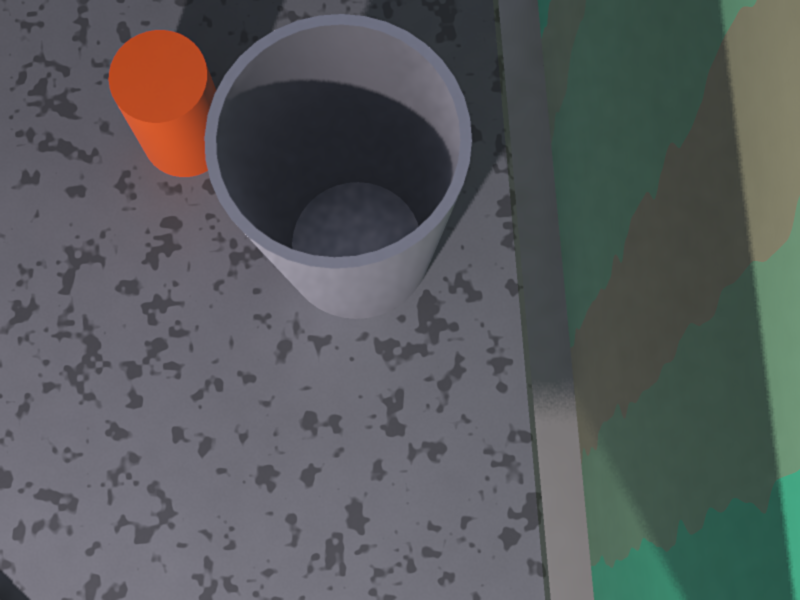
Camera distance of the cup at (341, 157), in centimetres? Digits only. 47.7
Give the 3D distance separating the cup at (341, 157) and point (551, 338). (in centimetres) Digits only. 95.4
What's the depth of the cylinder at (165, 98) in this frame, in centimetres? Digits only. 45.1
